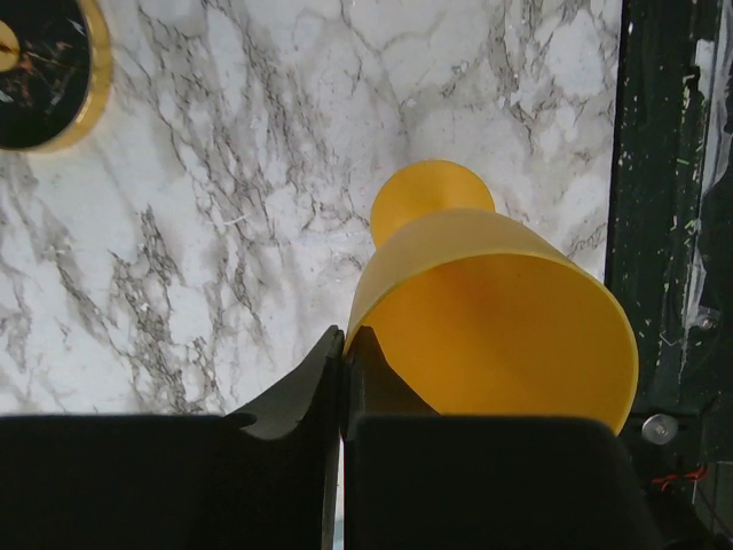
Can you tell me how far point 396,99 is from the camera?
342 mm

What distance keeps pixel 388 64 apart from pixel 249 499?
348 mm

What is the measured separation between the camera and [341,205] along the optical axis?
1.201ft

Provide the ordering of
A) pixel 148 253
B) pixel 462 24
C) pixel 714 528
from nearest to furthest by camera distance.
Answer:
pixel 462 24
pixel 148 253
pixel 714 528

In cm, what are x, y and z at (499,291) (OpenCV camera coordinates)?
(5.5, 0.4, 19.0)

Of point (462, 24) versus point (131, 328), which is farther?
point (131, 328)

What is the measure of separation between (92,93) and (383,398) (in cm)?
37.3

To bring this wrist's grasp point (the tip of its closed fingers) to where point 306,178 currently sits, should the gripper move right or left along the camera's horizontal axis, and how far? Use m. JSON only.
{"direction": "left", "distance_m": 0.045}

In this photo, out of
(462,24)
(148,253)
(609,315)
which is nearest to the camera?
(609,315)

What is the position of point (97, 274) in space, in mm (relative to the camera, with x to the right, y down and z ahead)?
(-244, -6, 399)

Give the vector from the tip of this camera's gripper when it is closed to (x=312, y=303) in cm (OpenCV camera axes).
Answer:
(-4.4, 0.1, 24.1)

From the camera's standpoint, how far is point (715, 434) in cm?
38.9

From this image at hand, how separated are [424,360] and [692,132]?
29.5cm

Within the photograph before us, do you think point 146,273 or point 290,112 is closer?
point 290,112

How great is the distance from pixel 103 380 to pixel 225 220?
205 mm

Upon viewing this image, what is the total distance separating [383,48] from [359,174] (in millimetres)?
94

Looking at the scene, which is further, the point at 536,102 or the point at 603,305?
the point at 536,102

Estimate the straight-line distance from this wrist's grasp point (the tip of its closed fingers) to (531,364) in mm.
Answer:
74

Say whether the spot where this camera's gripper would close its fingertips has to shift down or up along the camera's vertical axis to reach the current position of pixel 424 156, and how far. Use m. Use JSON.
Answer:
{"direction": "up", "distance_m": 0.116}

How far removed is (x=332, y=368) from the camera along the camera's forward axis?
0.344 feet

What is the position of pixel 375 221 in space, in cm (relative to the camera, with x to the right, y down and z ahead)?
(0.3, -3.6, 27.0)

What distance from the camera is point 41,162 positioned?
0.376 meters

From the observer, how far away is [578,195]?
0.350 meters

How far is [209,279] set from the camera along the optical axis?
392mm

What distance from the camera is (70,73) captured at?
33.6 cm

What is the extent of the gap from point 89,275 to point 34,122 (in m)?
0.131

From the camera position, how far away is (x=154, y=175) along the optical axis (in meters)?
0.371
